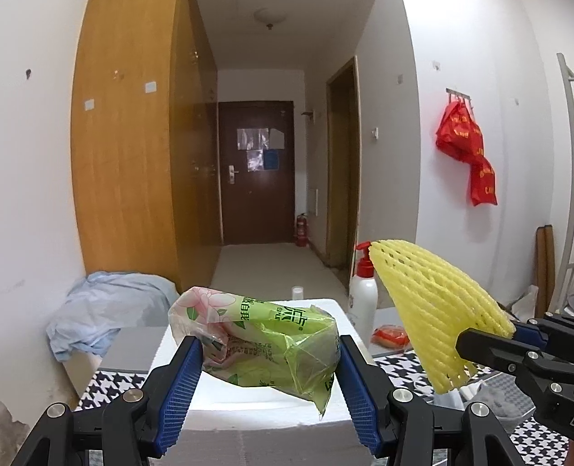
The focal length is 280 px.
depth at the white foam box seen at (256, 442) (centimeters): 13
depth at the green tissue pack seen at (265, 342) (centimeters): 10
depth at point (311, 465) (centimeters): 15
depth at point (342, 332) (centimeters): 24
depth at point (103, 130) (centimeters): 114
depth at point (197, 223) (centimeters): 199
